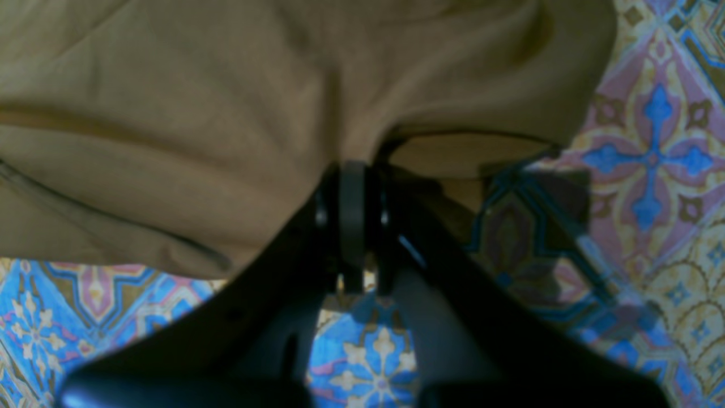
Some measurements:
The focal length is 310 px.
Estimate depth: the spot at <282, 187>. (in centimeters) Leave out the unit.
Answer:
14.5
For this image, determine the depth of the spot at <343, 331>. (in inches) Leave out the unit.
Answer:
7.0
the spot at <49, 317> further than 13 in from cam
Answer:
No.
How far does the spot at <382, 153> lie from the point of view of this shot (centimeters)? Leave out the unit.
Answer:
13.7
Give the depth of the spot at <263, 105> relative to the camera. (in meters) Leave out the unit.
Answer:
0.138
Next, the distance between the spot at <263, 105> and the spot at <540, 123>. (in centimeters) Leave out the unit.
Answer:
12.1
